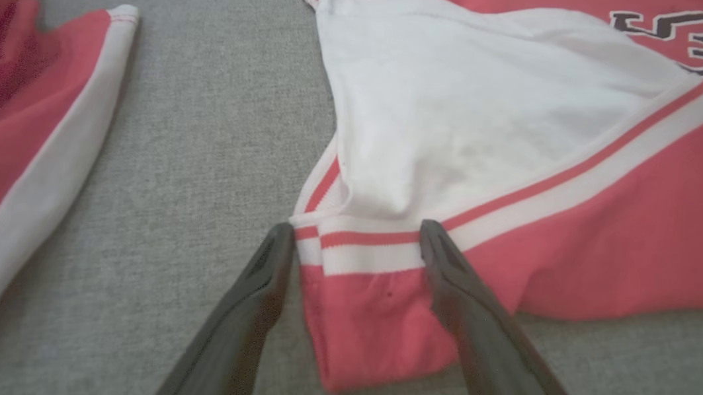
What depth does the camera see the point at (275, 364) at? No need to be exact. Tell me briefly. About 3 inches from the camera.
Can you tell how far the point at (359, 204) is from the camera? No need to be exact. Tell me briefly. Looks like 4 inches.
Compare the depth of the point at (114, 360) and the point at (4, 26). Which is farther? Tell me briefly. Probably the point at (4, 26).
What is the depth value of the point at (588, 90)? No need to be exact. Answer in a sentence. The camera is 5 inches from the point at (588, 90).
distance camera the point at (500, 150)
No need to be exact. Answer in a sentence. The depth is 4 inches.
camera to the point at (210, 235) distance pls
No need to be exact. Answer in a sentence. The camera is 4 inches from the point at (210, 235).
